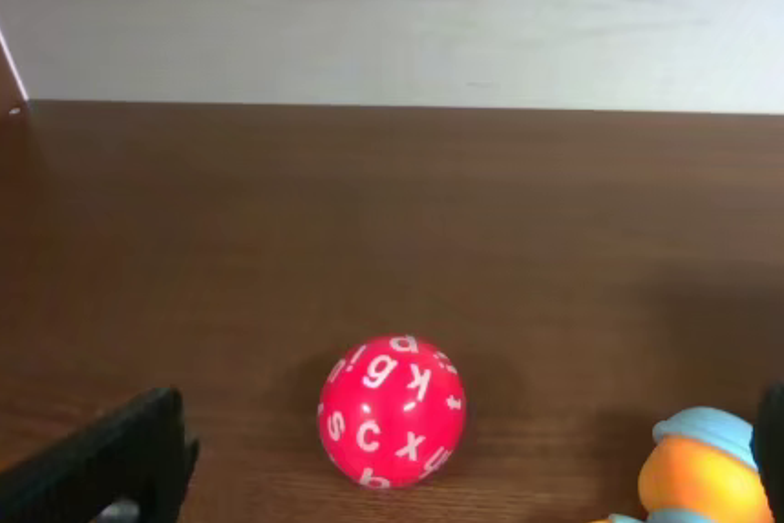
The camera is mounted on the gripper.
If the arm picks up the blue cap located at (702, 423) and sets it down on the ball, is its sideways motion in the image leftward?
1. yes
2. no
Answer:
1. yes
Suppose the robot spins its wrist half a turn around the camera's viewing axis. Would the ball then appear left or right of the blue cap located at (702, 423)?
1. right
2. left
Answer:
1. right
